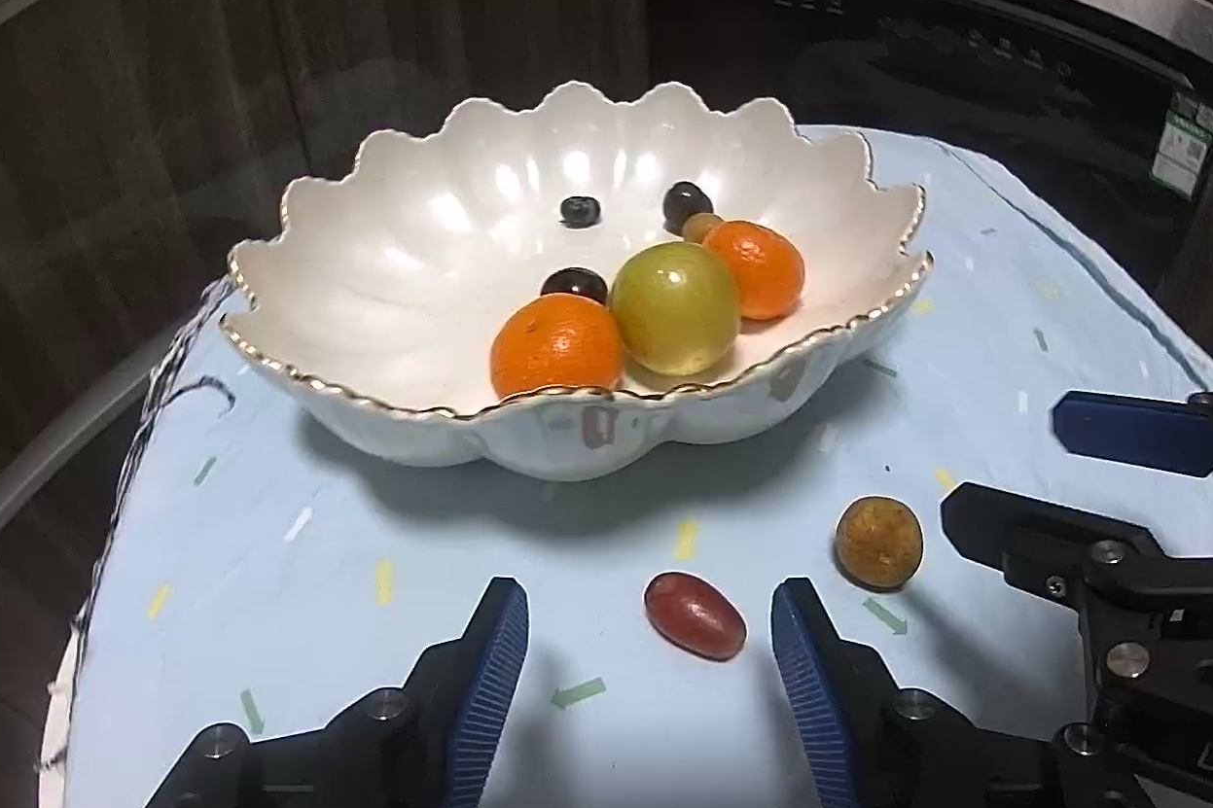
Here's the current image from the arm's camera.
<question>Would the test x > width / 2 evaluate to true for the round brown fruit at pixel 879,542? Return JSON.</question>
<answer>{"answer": "yes"}</answer>
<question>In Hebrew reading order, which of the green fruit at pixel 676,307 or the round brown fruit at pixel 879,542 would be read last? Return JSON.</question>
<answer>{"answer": "the green fruit"}</answer>
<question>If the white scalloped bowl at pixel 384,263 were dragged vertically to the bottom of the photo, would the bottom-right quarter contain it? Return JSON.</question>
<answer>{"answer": "no"}</answer>
